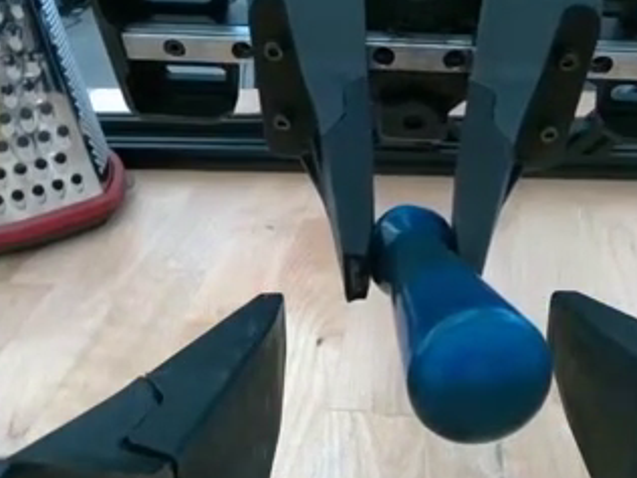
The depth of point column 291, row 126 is seven inches.
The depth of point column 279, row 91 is seven inches.
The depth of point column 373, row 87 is eight inches.
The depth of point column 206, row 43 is seven inches.
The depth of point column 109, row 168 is nineteen inches.
